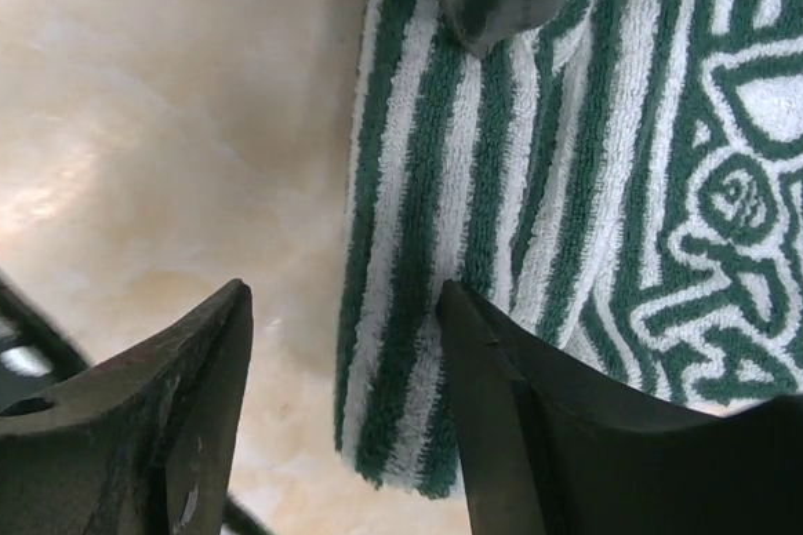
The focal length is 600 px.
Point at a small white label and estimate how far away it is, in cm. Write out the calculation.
Position in the image: (22, 360)
Edge pixels: (2, 361), (48, 361)
Span in pixels = 48 - 2 = 46 px
True span ≈ 1.2 cm
Depth = focal length * true span / span in pixels = 600 * 1.2 / 46 = 15.7 cm
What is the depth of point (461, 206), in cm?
17.0
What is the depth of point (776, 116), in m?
0.207
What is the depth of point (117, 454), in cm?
6.5
